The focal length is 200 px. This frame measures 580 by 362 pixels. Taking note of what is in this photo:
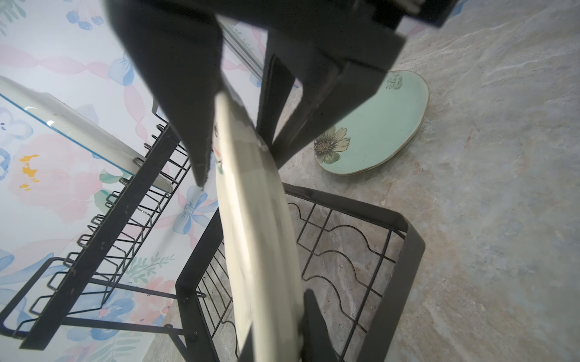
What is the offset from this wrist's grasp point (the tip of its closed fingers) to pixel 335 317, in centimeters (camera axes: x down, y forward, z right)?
(10.0, 15.3, 6.2)

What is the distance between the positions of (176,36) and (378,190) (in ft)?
0.97

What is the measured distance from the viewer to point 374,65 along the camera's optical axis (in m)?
0.06

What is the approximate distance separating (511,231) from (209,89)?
0.861 feet

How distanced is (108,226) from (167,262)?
466 millimetres

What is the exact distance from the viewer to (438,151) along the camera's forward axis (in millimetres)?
257

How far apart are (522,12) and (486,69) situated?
0.281 ft

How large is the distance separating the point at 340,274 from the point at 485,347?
0.14 meters

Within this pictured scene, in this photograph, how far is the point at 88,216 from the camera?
49.8 centimetres

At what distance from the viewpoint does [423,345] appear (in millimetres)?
186

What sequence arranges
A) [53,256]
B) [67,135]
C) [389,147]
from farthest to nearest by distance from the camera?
[53,256]
[389,147]
[67,135]

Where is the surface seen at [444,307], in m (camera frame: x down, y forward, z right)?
(0.106, 0.187, 0.147)

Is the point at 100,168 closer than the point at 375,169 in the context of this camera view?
No

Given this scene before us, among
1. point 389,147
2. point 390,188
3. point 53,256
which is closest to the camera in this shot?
point 390,188

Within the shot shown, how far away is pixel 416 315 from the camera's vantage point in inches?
7.83

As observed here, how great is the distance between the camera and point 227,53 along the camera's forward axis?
26.56 inches

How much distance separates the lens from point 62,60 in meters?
0.46

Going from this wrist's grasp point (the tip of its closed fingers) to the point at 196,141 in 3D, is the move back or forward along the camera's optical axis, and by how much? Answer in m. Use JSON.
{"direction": "back", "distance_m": 0.024}

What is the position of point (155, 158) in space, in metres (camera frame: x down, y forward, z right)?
(-0.028, 0.223, -0.142)

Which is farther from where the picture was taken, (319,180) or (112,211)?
(319,180)

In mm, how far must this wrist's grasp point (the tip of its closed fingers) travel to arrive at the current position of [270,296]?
36

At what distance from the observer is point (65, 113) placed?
0.641 feet

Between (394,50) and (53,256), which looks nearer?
(394,50)

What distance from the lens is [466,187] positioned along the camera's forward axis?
219mm

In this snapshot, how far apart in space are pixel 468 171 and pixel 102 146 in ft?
1.26

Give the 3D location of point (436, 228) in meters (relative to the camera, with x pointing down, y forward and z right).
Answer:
(0.043, 0.220, 0.165)

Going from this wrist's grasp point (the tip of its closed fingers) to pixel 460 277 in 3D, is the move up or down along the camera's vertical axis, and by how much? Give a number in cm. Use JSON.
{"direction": "down", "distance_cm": 2.9}
